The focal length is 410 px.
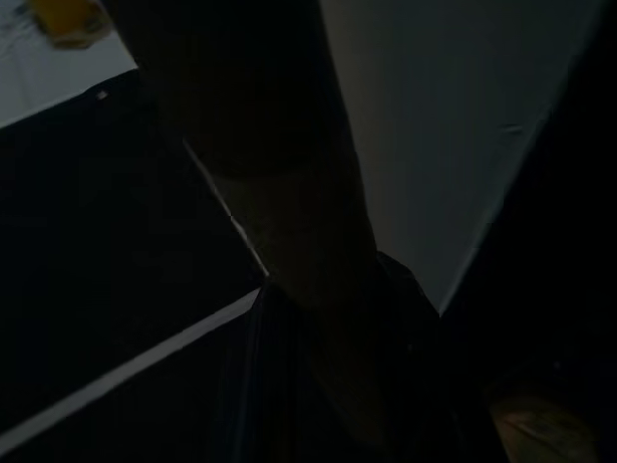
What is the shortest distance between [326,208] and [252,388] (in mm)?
29

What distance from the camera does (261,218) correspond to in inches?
2.47

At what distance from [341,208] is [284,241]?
0.011 m

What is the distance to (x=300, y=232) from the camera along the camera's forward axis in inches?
2.51

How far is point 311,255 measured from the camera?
6.8cm

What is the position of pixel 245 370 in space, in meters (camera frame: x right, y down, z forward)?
(-0.010, 0.022, 0.064)

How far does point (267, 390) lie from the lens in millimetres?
62

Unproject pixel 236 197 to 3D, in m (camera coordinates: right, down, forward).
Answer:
(-0.011, -0.005, 0.061)

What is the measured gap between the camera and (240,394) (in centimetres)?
6.1

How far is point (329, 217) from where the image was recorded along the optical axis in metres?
0.062

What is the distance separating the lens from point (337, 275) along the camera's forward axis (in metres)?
0.072

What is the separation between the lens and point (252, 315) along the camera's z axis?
0.233 feet

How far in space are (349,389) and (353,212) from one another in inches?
1.83

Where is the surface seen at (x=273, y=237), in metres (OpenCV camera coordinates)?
(-0.006, 0.001, 0.065)

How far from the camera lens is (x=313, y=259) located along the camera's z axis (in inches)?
2.68
